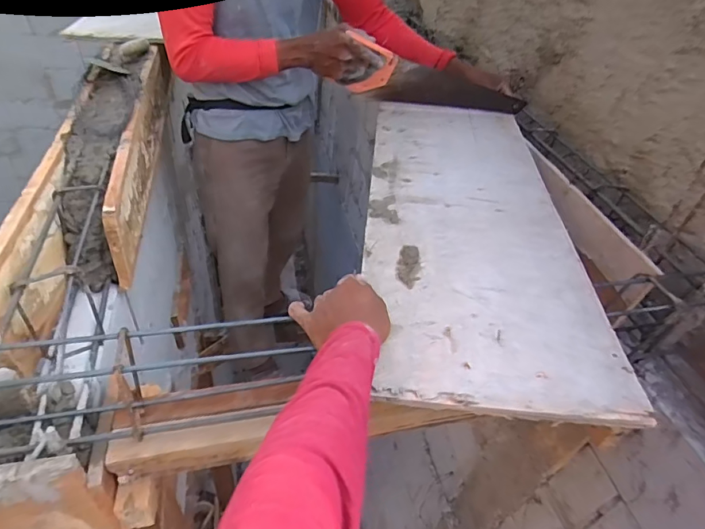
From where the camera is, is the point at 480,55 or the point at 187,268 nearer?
the point at 480,55

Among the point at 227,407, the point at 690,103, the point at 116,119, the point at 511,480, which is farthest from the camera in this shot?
the point at 511,480

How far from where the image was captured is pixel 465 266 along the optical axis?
63.5cm

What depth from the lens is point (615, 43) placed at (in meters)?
0.912

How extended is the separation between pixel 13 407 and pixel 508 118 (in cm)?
103.4

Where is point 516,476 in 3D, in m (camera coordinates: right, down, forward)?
(0.410, 0.531, 1.127)

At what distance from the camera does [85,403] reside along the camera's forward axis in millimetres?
613

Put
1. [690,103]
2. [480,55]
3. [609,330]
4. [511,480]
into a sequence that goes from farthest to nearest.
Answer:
[480,55] > [511,480] > [690,103] > [609,330]

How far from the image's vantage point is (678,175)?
795 mm

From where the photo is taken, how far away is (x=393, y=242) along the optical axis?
26.13 inches

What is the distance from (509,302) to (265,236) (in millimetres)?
893

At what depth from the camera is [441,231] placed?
691 mm

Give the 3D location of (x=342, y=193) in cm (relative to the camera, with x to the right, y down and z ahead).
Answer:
(-6.5, -44.9, 286.2)

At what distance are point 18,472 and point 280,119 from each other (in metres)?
0.894

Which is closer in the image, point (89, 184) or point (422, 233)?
point (422, 233)

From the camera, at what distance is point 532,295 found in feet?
1.984

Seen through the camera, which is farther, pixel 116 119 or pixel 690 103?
pixel 116 119

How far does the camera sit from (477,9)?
1385 millimetres

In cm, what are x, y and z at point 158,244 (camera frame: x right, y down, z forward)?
(-48.9, -5.0, 114.3)

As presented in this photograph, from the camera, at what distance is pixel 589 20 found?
962 millimetres

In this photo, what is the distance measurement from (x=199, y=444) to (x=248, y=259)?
0.785 metres

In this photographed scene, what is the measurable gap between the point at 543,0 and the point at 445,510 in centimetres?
153.7

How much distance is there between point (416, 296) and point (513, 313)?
4.89 inches
